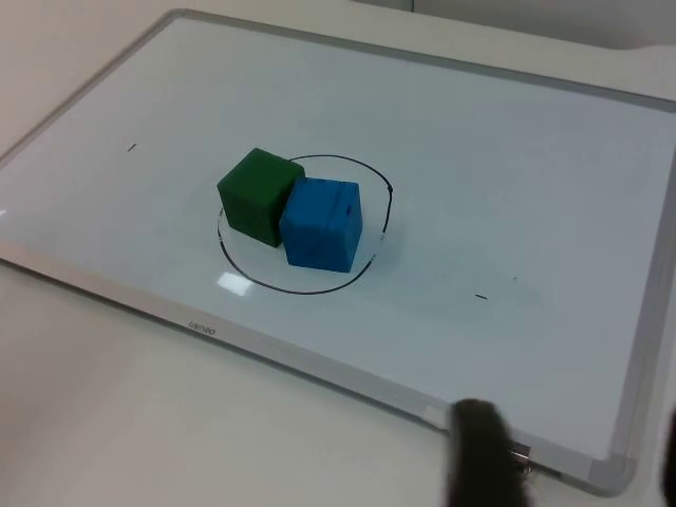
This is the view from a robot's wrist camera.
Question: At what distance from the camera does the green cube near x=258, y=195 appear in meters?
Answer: 0.481 m

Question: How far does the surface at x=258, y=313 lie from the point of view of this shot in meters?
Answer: 0.473 m

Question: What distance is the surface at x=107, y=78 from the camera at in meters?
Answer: 0.696 m

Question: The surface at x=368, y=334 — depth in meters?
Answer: 0.454 m

